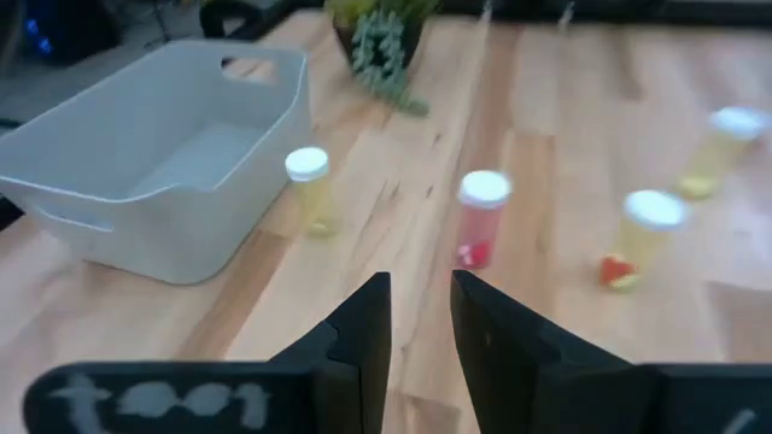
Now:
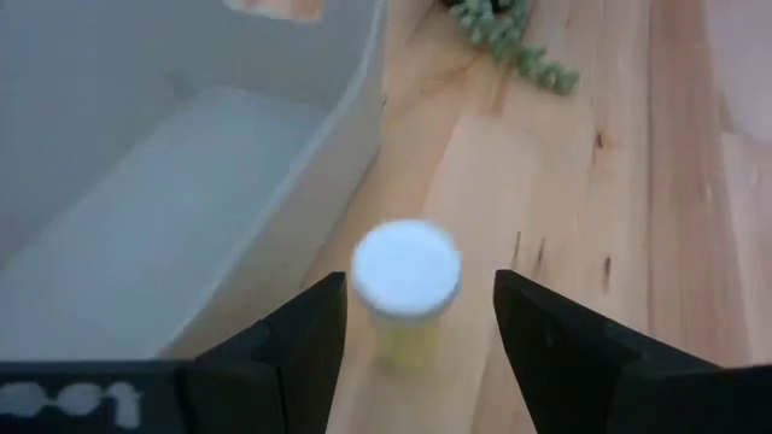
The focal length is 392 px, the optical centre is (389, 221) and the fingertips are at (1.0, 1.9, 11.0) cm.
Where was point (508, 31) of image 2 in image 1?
[391, 85]
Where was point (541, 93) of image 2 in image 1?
[409, 116]
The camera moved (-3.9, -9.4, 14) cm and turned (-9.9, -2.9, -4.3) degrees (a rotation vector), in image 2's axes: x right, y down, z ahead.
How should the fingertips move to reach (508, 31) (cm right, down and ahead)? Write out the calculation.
Same point in image 1: (391, 85)
Lens distortion: small
Corrected for the turn = (391, 85) rotated by (9.9, 2.9, 4.3) degrees = (426, 4)
Shift in x = 426 - 508 = -82 px
Pixels from centre = 426 - 389 = 37 px
Depth = (focal length * move right - pixels from centre * move ahead) / shift = (392 * (-3.9) - 37 * 14) / (-82) = (-1528.8 - 518) / (-82) = -2046.8 / (-82) = 25.0 cm
Right of the camera = (x - centre x) * depth / focal length = (508 - 389) * 25.0 / 392 = 7.6 cm
Down from the camera = (y - centre y) * depth / focal length = (31 - 221) * 25.0 / 392 = -12.1 cm
Offset = (right, down, depth) - fingertips = (7.6, -12.1, 25.0) - (1.0, 1.9, 11.0) = (6.6, -14.0, 14.0) cm
Would closing now pinch that exact spot? no
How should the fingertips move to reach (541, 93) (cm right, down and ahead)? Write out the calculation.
Same point in image 1: (409, 116)
Lens distortion: small
Corrected for the turn = (409, 116) rotated by (9.9, 2.9, 4.3) degrees = (442, 41)
Shift in x = 442 - 541 = -99 px
Pixels from centre = 442 - 389 = 53 px
Depth = (focal length * move right - pixels from centre * move ahead) / shift = (392 * (-3.9) - 53 * 14) / (-99) = (-1528.8 - 742) / (-99) = -2270.8 / (-99) = 22.9 cm
Right of the camera = (x - centre x) * depth / focal length = (541 - 389) * 22.9 / 392 = 8.9 cm
Down from the camera = (y - centre y) * depth / focal length = (93 - 221) * 22.9 / 392 = -7.5 cm
Offset = (right, down, depth) - fingertips = (8.9, -7.5, 22.9) - (1.0, 1.9, 11.0) = (7.9, -9.4, 11.9) cm
Would closing now pinch that exact spot? no
